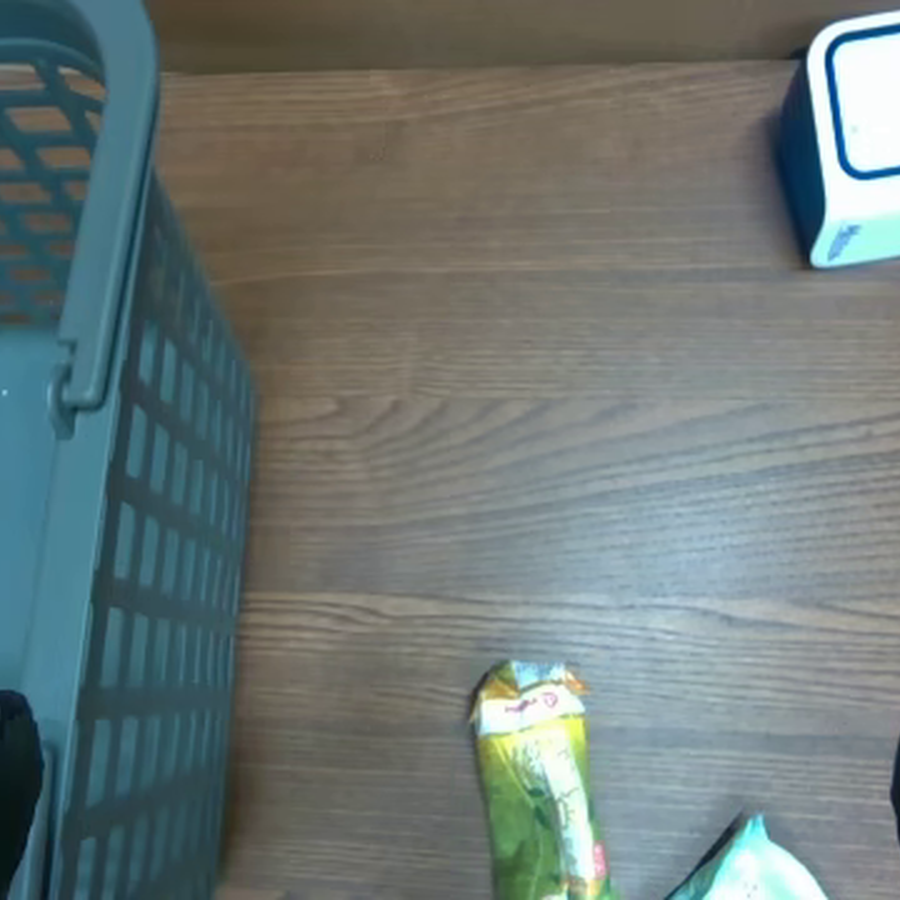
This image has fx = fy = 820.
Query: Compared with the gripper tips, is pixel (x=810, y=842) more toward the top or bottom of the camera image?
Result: Bottom.
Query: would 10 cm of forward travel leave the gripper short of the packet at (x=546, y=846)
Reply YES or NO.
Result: YES.
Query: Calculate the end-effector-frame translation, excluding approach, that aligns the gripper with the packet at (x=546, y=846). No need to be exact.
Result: 5 cm to the right, 29 cm down.
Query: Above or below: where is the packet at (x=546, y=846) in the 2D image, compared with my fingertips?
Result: Below.
